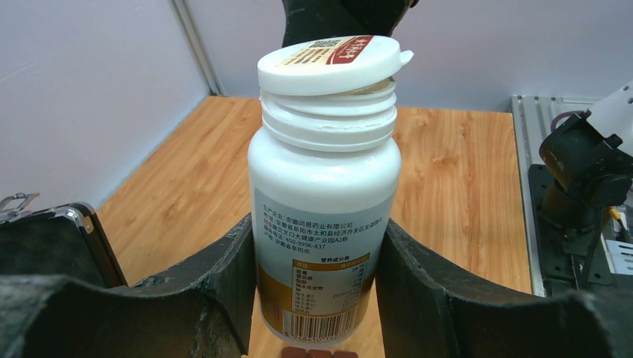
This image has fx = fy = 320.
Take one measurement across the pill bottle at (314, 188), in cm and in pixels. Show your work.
Actual span ≈ 4.2 cm
Endpoints: (250, 182), (392, 197)
Apparent span = sqrt((392 - 250)^2 + (197 - 182)^2) = 143 px
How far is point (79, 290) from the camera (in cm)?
3.6
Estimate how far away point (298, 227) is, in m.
0.092
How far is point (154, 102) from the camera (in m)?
0.712
